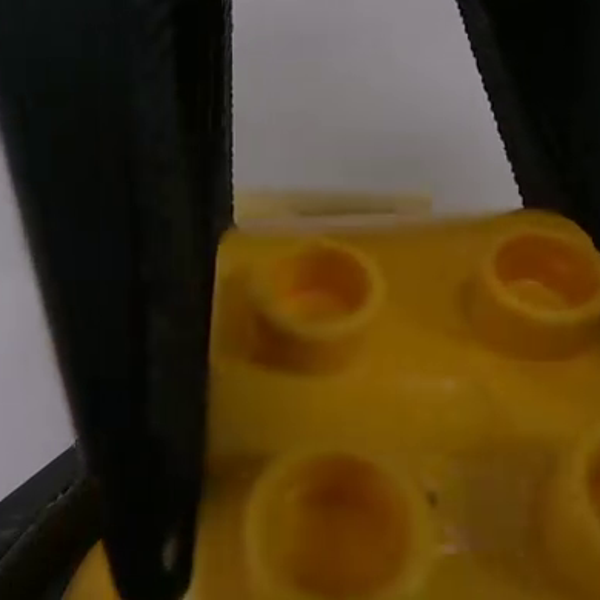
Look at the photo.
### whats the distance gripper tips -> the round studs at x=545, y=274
Approx. 2.2 in.

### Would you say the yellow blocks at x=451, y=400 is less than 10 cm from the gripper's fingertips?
Yes.

